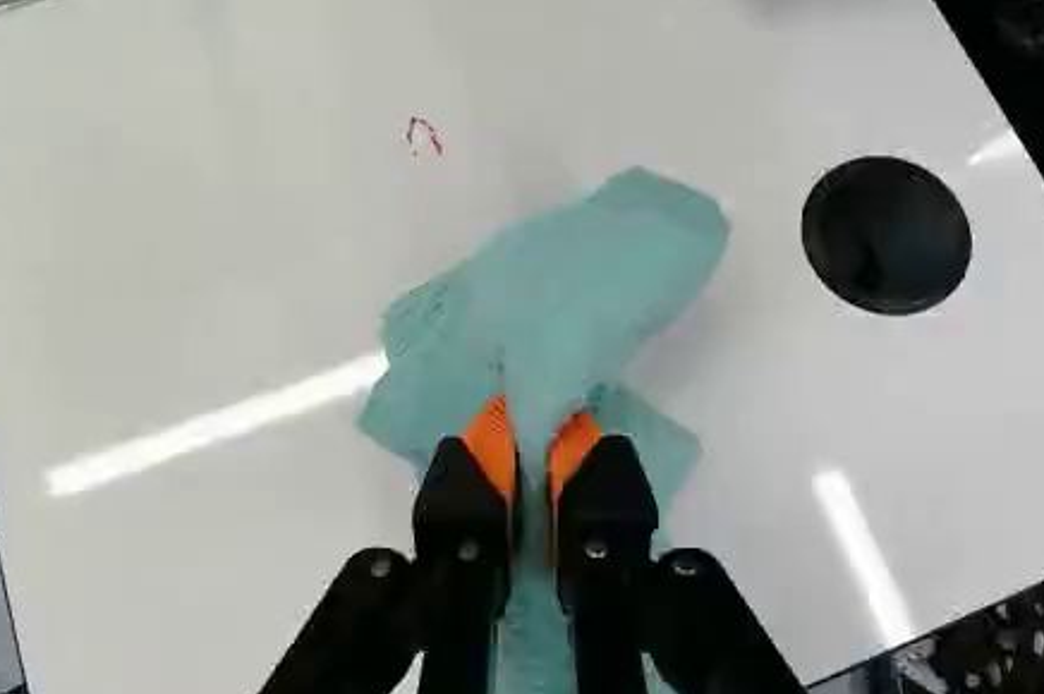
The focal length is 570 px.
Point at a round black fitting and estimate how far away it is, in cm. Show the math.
Position in the image: (889, 235)
Endpoints: (800, 235), (970, 235)
Apparent size = 970 - 800 = 170 px
Physical size ≈ 9.1 cm
Depth = focal length * physical size / apparent size = 570 * 9.1 / 170 = 30.5 cm
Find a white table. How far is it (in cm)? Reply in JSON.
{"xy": [216, 250], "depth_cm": 31.7}
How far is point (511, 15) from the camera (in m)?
0.343
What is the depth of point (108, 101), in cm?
33.7
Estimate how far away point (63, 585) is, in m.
0.283
